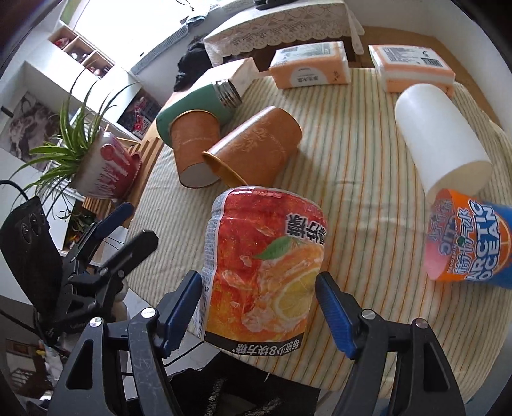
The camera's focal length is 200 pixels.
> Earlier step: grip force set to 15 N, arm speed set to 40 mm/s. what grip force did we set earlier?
15 N
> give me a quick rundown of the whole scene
A black gripper reaches over a table with a striped cloth, with a red fruit-print package right in front of it. Around it are two brown paper cups, a white cup, an orange and blue Orion can, a green cylindrical item and some small boxes. A potted spiky plant sits off to the left.
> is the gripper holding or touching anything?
It looks like the left finger is at the edge of the red fruit-print package, but there's no clear grip on it.
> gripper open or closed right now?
The gripper is open, with its fingers spread apart.
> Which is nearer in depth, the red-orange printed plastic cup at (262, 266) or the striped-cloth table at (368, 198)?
red-orange printed plastic cup
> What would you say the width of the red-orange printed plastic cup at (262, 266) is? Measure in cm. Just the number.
6.7
